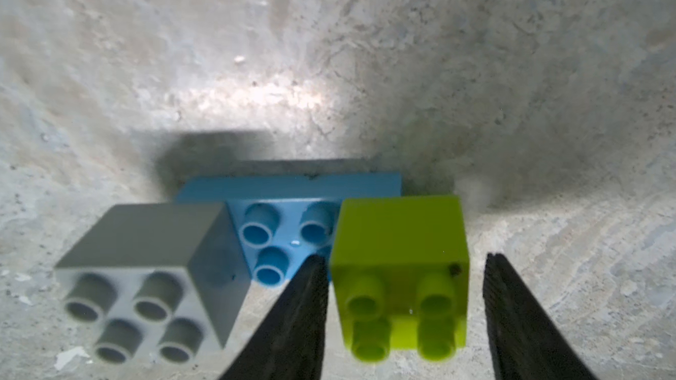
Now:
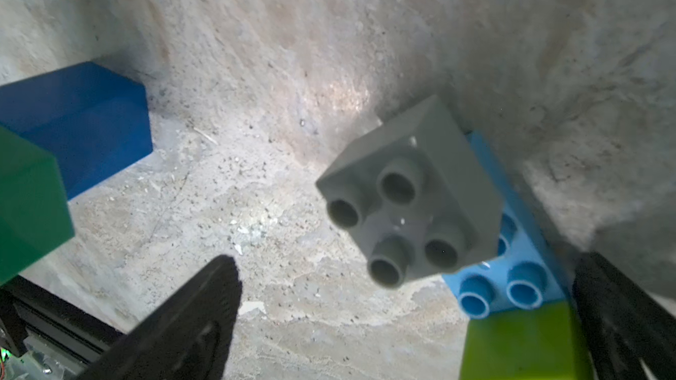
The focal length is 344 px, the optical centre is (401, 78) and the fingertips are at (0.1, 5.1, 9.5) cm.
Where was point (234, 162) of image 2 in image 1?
out of view
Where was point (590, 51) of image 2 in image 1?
[313, 5]
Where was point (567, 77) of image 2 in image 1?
[301, 34]
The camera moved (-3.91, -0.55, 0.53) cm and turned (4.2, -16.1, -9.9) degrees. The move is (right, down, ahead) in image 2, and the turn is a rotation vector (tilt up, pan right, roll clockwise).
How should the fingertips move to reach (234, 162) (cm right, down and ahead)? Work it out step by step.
In image 1: out of view, so can't triangulate
Estimated depth ≈ 13.4 cm
Right of the camera ≈ -6.5 cm
Down from the camera ≈ 3.1 cm
Offset = (right, down, depth) − fingertips = (-6.5, 3.1, 13.4) − (0.1, 5.1, 9.5) = (-6.6, -2.0, 3.9) cm
Between the fingers? no
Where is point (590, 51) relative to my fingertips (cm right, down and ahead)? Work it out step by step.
In image 1: (313, 5)
Lens distortion: small
Without the rotation = (313, 5) rotated by (-4.2, 16.1, 9.9) degrees = (423, 27)
Disparity in x = 423 − 590 = -167 px
Pixels from centre = 423 − 401 = 22 px
Depth = (focal length × move right − pixels from centre × move ahead) / disparity = (344 × (-3.91) − 22 × 0.53) / (-167) = (-1345.04 − 11.66) / (-167) = -1356.7 / (-167) = 8.1 cm
Right of the camera = (x − centre x) × depth / focal length = (590 − 401) × 8.1 / 344 = 4.5 cm
Down from the camera = (y − centre y) × depth / focal length = (51 − 78) × 8.1 / 344 = -0.6 cm
Offset = (right, down, depth) − fingertips = (4.5, -0.6, 8.1) − (0.1, 5.1, 9.5) = (4.4, -5.7, -1.4) cm
Between the fingers? no
